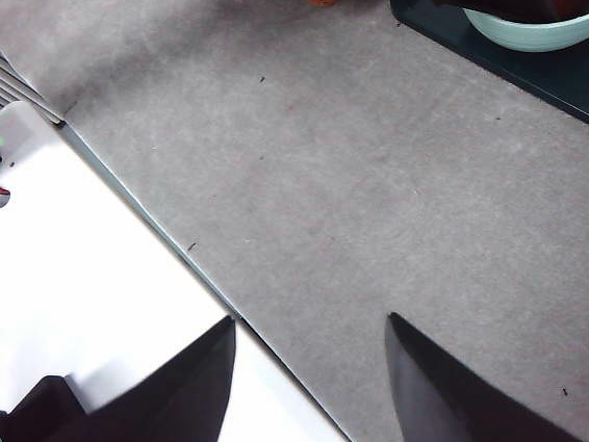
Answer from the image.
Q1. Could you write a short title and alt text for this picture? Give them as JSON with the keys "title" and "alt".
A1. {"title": "Gripper Over a Grey Surface", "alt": "Dark gripper fingers over a speckled grey surface, with a white area at lower left and part of a pale green bowl at upper right."}

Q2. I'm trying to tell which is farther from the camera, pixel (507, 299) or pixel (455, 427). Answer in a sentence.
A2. It would be pixel (507, 299).

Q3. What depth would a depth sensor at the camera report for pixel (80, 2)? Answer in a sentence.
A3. It's roughly 54.2 cm from the lens.

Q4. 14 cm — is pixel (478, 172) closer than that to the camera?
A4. no

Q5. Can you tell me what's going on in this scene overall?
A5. Two dark gripper fingers reach in from the bottom over a mostly bare grey surface dotted with small dark specks. A bright white surface fills the lower left, and part of a pale green bowl sits on something flat and dark at the upper right.

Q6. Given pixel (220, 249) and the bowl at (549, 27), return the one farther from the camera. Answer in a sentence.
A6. It's pixel (220, 249).

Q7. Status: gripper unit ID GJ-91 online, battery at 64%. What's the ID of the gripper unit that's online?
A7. The gripper unit's ID is GJ-91.

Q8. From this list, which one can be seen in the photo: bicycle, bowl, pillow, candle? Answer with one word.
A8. Bowl

